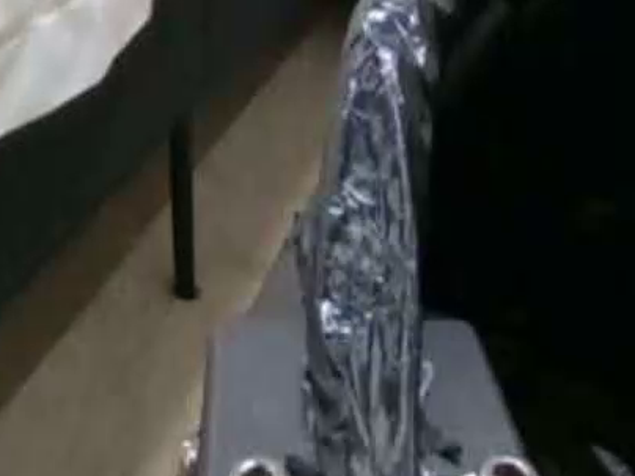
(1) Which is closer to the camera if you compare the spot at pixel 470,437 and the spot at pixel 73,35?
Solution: the spot at pixel 470,437
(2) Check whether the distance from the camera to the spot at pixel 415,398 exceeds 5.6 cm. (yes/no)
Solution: yes
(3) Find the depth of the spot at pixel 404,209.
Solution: around 11.2 cm
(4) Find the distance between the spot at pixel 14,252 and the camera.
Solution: around 51.2 cm
